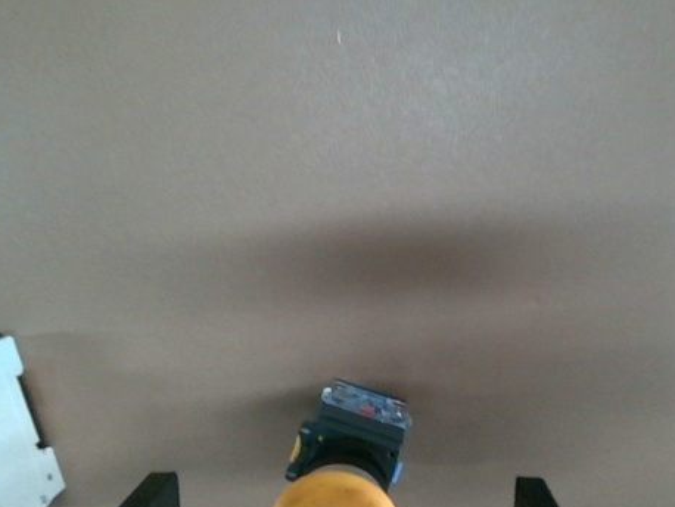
Of the surface at (6, 286) and the surface at (376, 416), the one farther from the camera is the surface at (6, 286).
